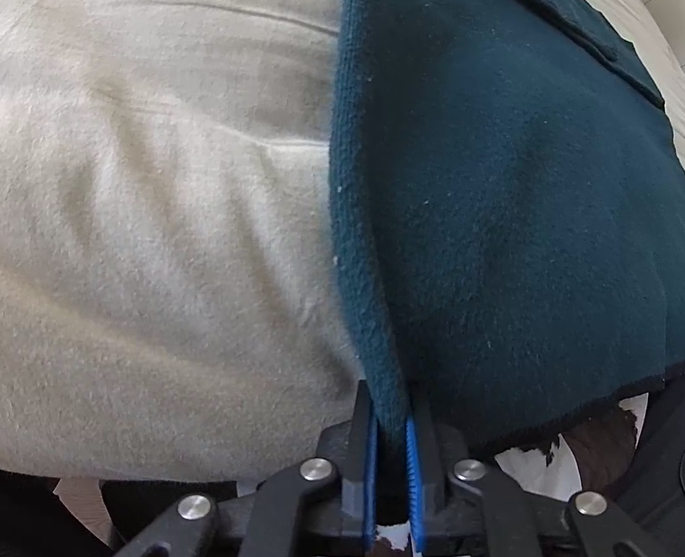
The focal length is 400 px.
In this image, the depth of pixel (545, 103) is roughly 193 millimetres.
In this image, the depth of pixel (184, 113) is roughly 107 millimetres.
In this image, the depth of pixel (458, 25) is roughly 188 millimetres.
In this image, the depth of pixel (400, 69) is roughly 150 millimetres.
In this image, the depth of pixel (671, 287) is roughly 205 millimetres.
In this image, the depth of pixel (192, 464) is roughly 87 millimetres.
